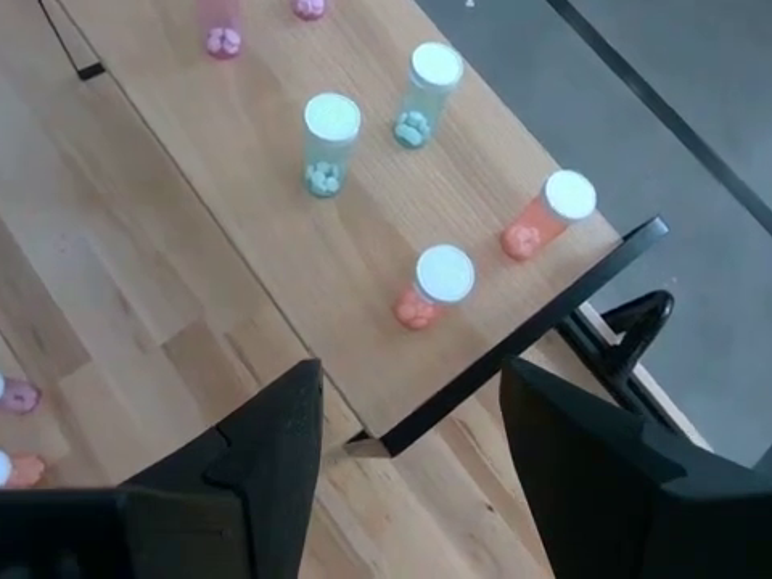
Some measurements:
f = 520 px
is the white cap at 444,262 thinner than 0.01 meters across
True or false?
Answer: False.
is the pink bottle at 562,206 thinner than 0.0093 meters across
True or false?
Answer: False.
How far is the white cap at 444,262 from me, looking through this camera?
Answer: 0.232 meters.
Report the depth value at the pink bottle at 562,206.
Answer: 0.251 meters.
